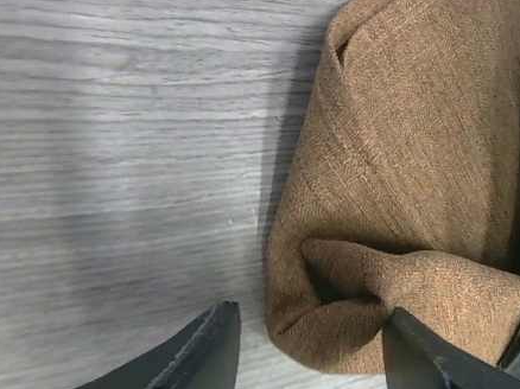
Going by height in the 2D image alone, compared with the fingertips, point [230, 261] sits higher.
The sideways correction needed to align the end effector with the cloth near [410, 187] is 1.6 inches right.
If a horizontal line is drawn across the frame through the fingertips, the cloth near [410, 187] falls above it.
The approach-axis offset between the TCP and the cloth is 2.3 inches.
